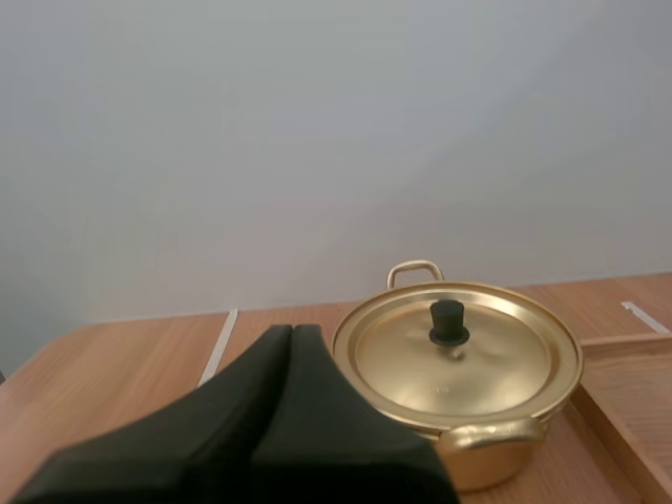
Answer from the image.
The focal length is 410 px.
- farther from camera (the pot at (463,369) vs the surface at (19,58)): the surface at (19,58)
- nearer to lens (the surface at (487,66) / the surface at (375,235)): the surface at (487,66)
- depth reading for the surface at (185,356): 432 mm
